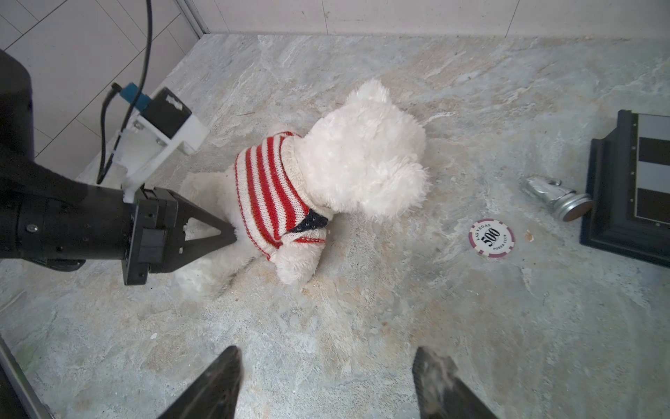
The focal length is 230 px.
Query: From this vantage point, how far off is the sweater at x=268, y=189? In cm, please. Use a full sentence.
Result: The estimated depth of the sweater at x=268, y=189 from the camera is 24.4 cm.
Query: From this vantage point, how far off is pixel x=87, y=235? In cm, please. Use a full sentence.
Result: The estimated depth of pixel x=87, y=235 from the camera is 17.7 cm.
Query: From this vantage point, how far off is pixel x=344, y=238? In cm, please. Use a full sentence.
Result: The estimated depth of pixel x=344, y=238 from the camera is 28.8 cm.
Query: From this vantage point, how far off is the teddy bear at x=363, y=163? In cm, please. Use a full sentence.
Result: The estimated depth of the teddy bear at x=363, y=163 from the camera is 20.6 cm.
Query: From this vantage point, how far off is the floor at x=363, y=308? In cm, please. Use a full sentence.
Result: The estimated depth of the floor at x=363, y=308 from the camera is 25.0 cm.
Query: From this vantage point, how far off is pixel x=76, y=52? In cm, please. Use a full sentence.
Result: The estimated depth of pixel x=76, y=52 from the camera is 49.8 cm.
